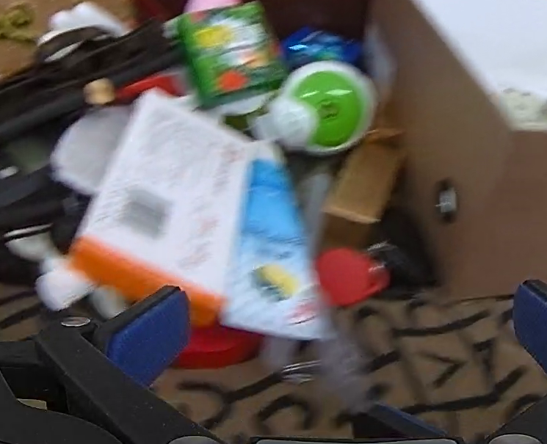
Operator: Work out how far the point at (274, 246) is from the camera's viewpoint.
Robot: The camera sees the point at (274, 246) at a depth of 264 millimeters.
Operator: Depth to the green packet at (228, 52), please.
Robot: The picture puts the green packet at (228, 52) at a depth of 341 millimeters.
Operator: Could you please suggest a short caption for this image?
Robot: A robotic gripper hovers near a jumble of household odds and ends.
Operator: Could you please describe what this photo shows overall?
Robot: The photo is a slightly blurry view of a cluttered pile of small items, including boxes, packets and a round container with a green face. Black gripper parts with blue pads reach in from the lower edges. A brown panel stands on the right, and the surface at the bottom has a dark pattern on a tan background.
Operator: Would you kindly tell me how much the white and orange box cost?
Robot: I'm sorry, but the photo doesn't show what that box cost.
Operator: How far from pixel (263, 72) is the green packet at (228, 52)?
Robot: The segment joining the green packet at (228, 52) and pixel (263, 72) has a length of 27 millimeters.
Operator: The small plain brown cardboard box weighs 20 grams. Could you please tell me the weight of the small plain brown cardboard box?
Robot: It weighs 20 grams.
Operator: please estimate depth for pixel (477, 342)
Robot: From the lens, pixel (477, 342) is about 279 millimeters away.
